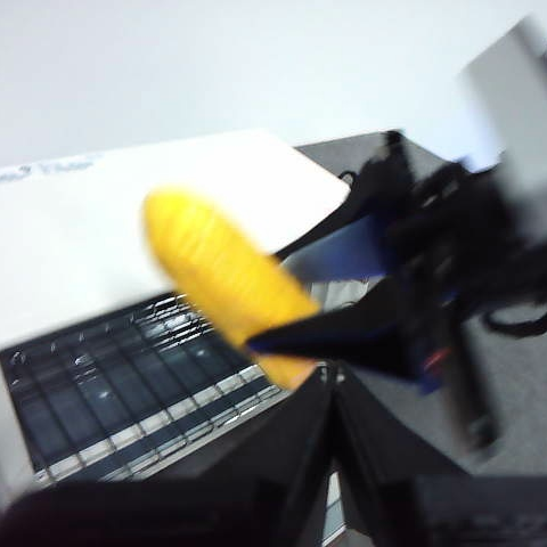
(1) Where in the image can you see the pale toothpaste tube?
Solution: No pale toothpaste tube in view, so I can't say.
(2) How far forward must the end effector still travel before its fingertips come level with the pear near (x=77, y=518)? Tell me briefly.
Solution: I can't find the pear in this picture.
